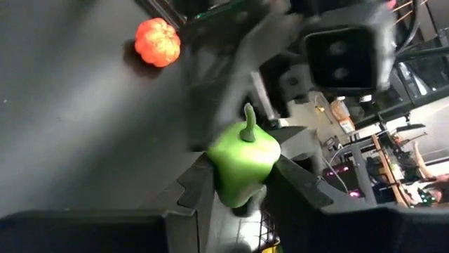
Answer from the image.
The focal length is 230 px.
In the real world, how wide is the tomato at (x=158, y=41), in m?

0.075 m

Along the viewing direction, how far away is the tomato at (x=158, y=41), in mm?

377 mm

